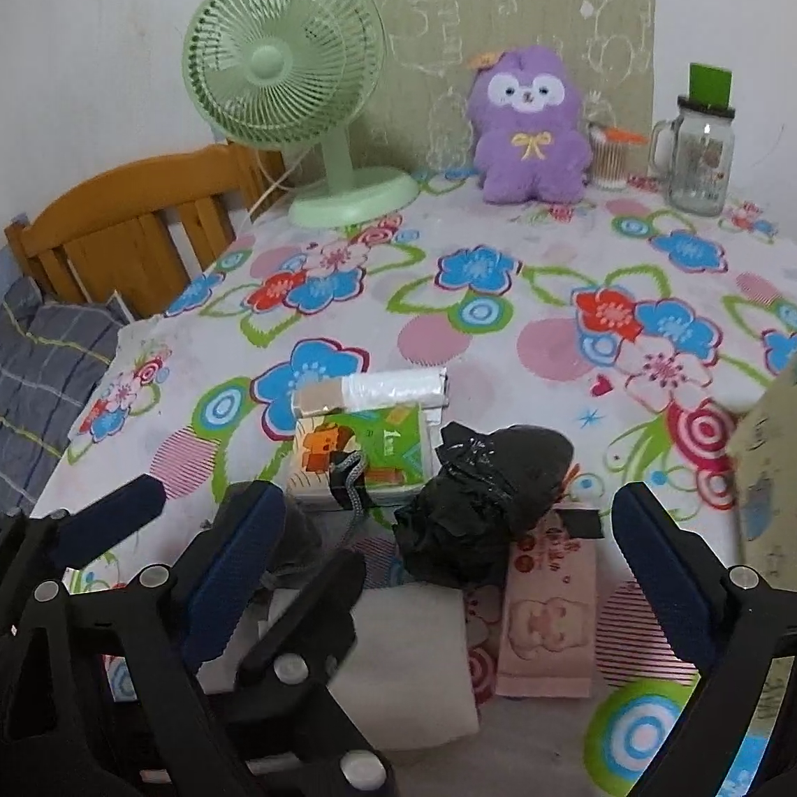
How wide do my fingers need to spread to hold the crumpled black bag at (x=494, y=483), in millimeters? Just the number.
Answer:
46
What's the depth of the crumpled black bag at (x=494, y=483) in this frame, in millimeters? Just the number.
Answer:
172
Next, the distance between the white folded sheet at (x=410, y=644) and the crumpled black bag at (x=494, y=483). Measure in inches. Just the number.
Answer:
3.0
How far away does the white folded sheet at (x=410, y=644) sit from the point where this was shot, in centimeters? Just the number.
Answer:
14.5
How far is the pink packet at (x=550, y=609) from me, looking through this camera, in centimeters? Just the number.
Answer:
15.8
